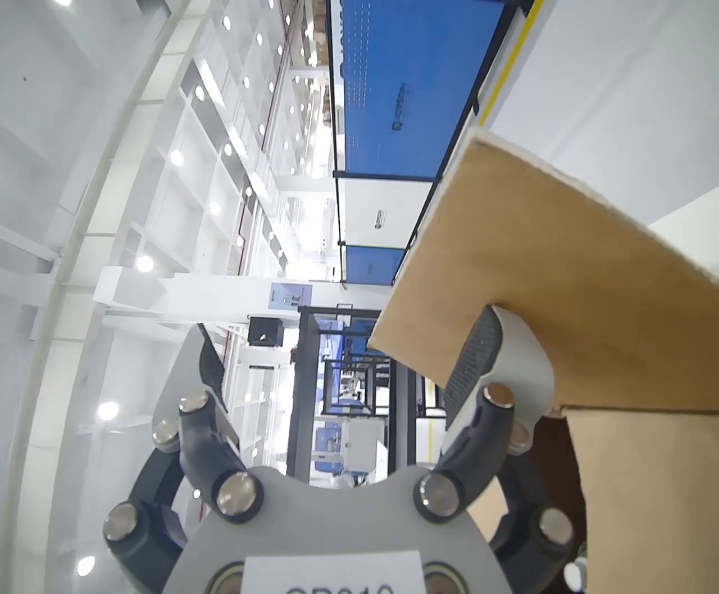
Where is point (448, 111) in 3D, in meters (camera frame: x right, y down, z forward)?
(0.788, -1.520, 2.118)

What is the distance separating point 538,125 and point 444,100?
96.5 cm

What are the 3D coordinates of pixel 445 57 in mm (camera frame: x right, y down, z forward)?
(637, -1645, 1724)

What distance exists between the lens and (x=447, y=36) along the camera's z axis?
1.61 meters

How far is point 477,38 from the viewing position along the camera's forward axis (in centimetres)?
159.5

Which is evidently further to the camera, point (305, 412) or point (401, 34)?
point (401, 34)

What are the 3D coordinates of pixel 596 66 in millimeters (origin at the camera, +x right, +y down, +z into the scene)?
(994, -949, 960)

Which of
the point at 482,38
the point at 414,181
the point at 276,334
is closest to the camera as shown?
the point at 482,38

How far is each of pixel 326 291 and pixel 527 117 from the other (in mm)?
3307

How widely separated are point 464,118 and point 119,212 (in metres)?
4.38

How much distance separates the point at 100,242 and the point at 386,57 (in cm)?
416.2

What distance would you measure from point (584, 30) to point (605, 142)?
0.55m

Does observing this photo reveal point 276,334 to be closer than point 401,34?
No

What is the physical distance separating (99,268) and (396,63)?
4243 mm

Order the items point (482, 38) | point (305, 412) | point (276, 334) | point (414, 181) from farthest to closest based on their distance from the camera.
point (276, 334), point (414, 181), point (482, 38), point (305, 412)

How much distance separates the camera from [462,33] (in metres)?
1.58

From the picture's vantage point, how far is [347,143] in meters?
2.46

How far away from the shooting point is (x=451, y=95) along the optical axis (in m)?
1.99

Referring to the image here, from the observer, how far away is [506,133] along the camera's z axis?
5.470 feet

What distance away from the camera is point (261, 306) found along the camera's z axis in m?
4.38

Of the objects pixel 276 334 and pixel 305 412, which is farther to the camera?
pixel 276 334

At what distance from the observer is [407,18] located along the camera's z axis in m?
1.52

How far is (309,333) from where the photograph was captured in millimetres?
861
